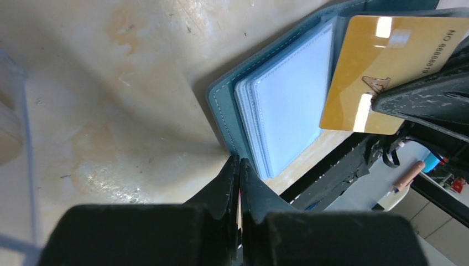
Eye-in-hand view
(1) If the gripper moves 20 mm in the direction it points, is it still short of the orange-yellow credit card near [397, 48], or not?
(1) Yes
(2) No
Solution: (1) Yes
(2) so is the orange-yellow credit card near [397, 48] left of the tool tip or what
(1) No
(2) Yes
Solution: (1) No
